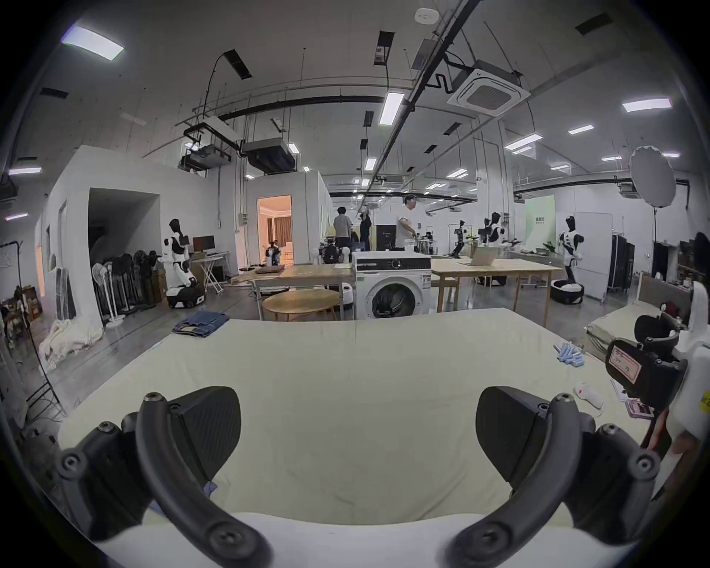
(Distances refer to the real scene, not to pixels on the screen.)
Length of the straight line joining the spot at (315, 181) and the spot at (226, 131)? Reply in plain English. Around 3.17 metres, point to point.
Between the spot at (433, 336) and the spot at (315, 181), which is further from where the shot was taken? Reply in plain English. Farther: the spot at (315, 181)
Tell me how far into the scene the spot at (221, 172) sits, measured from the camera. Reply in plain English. It's about 4.75 metres away.
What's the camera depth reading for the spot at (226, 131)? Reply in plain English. 2.95 metres from the camera.
